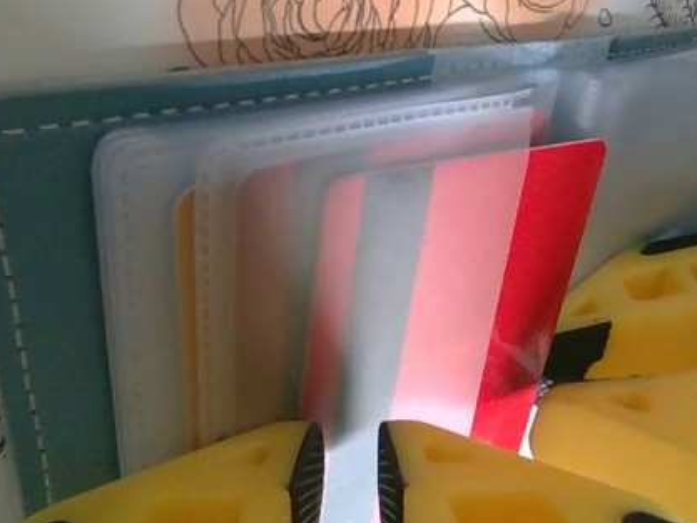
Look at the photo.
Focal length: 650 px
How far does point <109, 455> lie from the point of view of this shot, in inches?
Somewhere near 3.3 in.
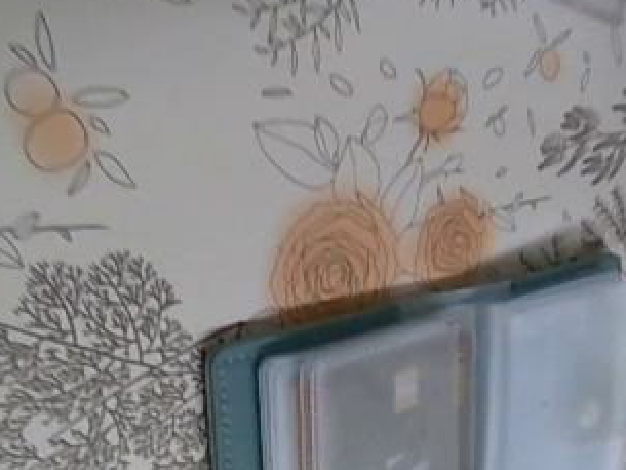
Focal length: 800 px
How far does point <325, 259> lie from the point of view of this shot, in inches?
Somewhere near 7.9 in.
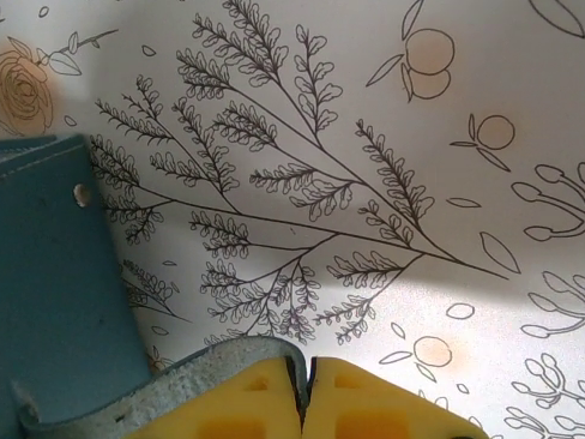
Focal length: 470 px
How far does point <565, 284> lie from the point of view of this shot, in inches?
Somewhere near 3.8 in.
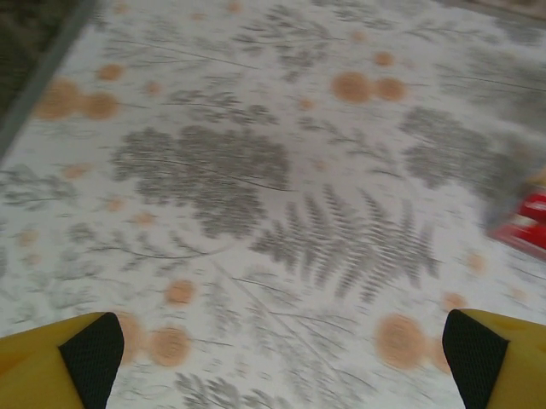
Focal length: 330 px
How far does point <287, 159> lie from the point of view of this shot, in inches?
Somewhere near 11.9 in.
